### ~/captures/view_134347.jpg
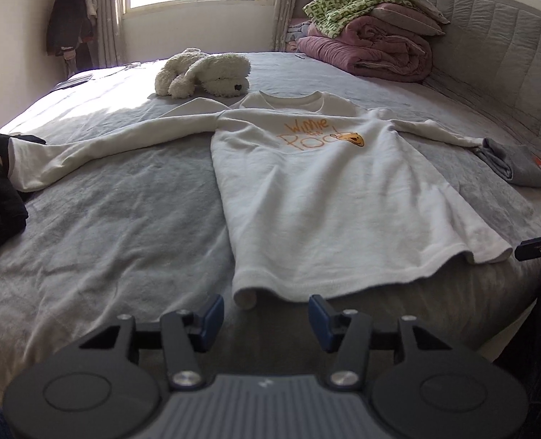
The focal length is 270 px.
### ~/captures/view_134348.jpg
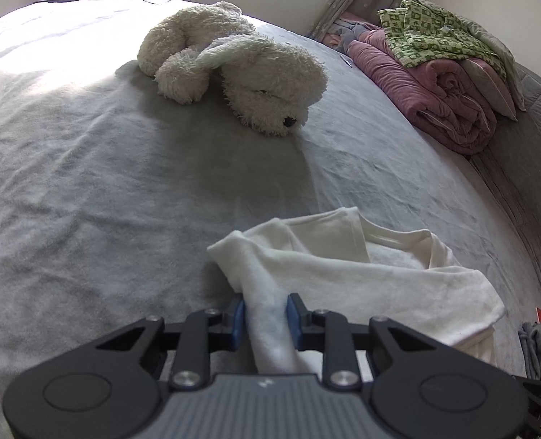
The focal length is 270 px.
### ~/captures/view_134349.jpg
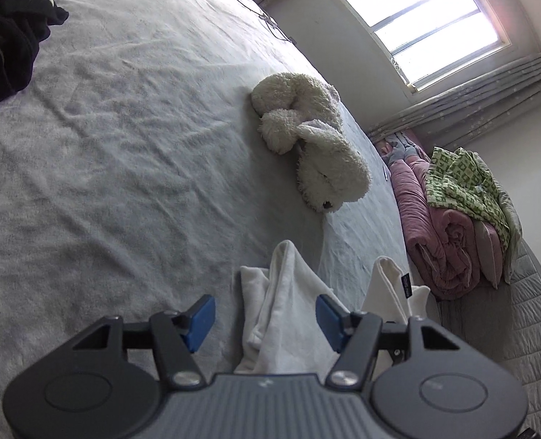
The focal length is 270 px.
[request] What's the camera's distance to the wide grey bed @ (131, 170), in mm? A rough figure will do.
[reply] 200 mm
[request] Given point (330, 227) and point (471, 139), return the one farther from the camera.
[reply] point (471, 139)
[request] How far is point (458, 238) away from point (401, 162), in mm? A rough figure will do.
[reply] 561 mm
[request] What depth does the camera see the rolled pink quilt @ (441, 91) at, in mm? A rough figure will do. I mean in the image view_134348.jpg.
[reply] 739 mm
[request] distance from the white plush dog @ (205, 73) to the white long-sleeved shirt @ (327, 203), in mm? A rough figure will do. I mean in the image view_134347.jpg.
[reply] 488 mm
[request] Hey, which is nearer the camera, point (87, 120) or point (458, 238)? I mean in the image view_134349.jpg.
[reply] point (87, 120)
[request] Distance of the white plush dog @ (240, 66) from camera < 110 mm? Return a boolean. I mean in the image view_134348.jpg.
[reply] false
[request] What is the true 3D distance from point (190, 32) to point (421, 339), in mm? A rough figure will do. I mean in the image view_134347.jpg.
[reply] 2820 mm
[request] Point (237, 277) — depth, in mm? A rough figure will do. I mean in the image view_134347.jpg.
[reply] 174 mm
